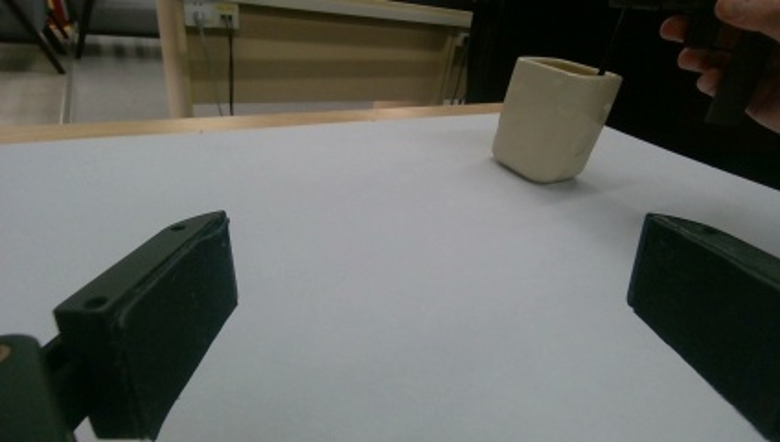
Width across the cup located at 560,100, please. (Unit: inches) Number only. 4
